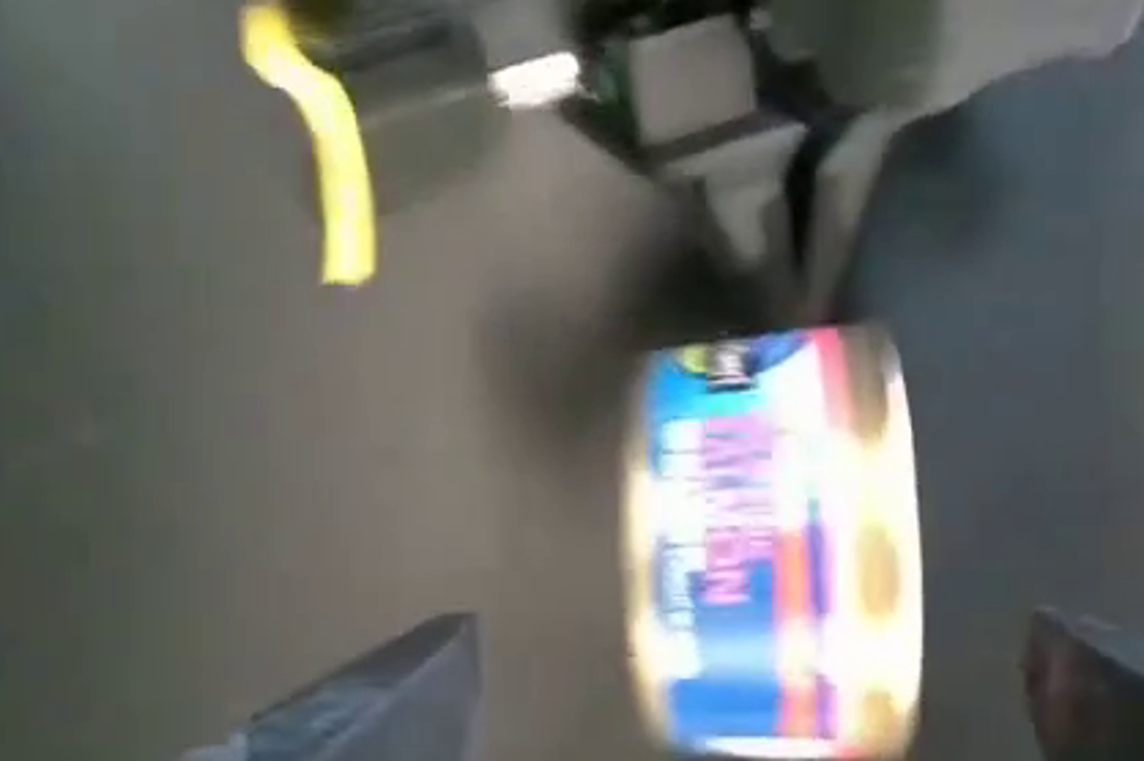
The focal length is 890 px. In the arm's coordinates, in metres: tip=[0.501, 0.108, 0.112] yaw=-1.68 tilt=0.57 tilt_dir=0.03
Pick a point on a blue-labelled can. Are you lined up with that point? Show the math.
Blue-labelled can: pixel (775, 565)
Going straight down, the gripper lands at: (759, 656)
Offset right in the image ~ 0.003 m
Offset up in the image ~ 0.015 m
Image right, in the arm's axes = (cos(yaw), sin(yaw)) = (cos(-1.68), sin(-1.68)) = (-0.109, -0.994)
Image up, in the arm's axes = (-sin(yaw), cos(yaw)) = (0.994, -0.109)
Move = offset right * image right + offset up * image up = 0.003 * (-0.109, -0.994) + 0.015 * (0.994, -0.109) = (0.015, -0.005) m
New position = tip + move = (0.501, 0.108) + (0.015, -0.005) = (0.516, 0.103) m
Distance to move = sqrt(0.015**2 + (-0.005)**2) = 0.016 m
Lined up (within 0.02 m)? 0.016 < 0.02, so yes
